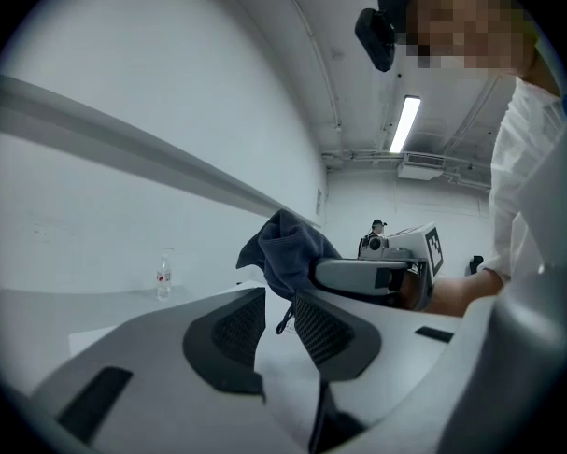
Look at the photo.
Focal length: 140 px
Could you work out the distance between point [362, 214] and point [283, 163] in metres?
The distance is about 2.66 m.
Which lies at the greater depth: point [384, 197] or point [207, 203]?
Probably point [384, 197].
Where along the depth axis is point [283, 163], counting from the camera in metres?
Roughly 1.39 m from the viewpoint.
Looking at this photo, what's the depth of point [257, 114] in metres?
Approximately 0.93 m.
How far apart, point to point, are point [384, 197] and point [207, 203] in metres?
It's about 3.71 m.
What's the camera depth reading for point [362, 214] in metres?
Around 3.18 m.
